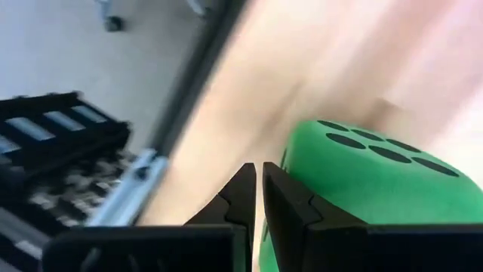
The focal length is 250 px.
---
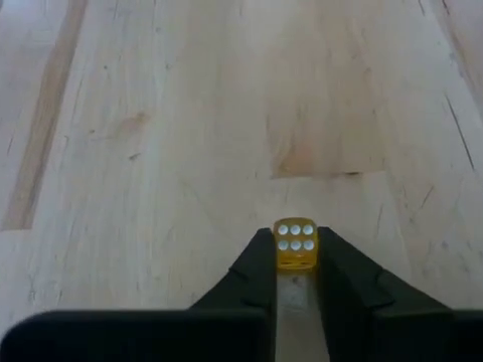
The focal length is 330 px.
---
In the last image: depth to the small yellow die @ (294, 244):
100 mm.
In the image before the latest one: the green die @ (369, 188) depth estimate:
79 mm.
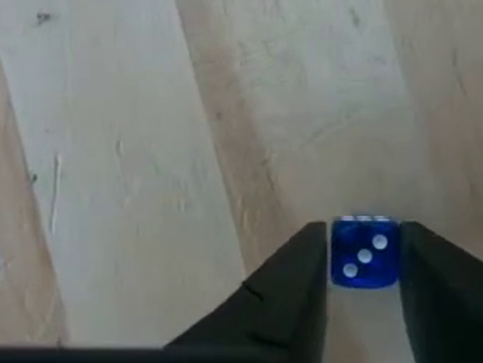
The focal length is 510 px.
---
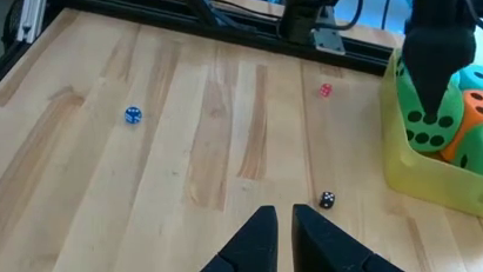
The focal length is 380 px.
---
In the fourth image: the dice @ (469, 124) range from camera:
464 mm.
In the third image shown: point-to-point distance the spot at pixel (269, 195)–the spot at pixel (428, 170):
37 mm.
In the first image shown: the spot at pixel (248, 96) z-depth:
157 mm.
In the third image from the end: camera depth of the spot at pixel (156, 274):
111 mm.
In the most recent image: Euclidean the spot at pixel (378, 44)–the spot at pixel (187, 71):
391 mm.
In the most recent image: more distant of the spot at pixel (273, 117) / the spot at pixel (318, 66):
The spot at pixel (318, 66).
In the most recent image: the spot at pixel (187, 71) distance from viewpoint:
547 mm.
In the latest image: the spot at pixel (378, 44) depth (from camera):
732 mm.
